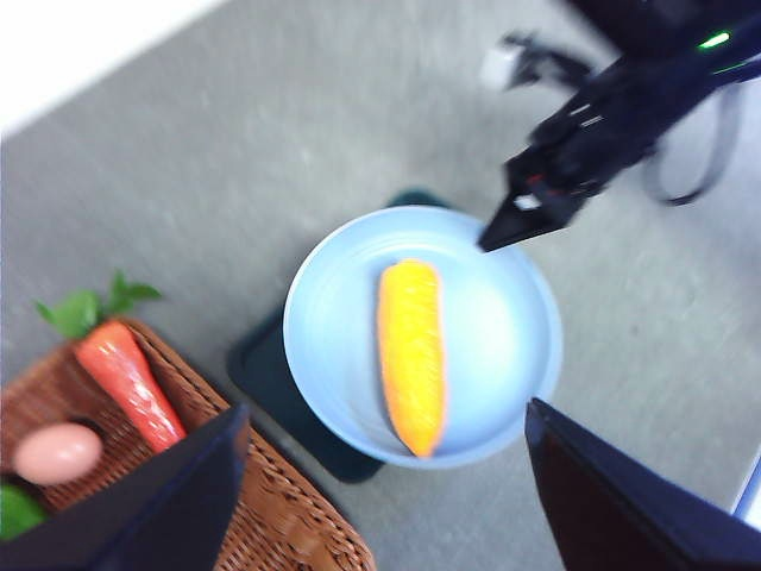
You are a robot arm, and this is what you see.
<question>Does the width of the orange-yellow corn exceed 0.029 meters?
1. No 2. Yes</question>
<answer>2. Yes</answer>
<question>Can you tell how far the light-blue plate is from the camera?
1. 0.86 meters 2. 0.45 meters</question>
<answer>2. 0.45 meters</answer>
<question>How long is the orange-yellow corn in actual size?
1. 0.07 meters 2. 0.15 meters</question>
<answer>2. 0.15 meters</answer>
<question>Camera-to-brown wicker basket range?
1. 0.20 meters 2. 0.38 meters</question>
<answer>2. 0.38 meters</answer>
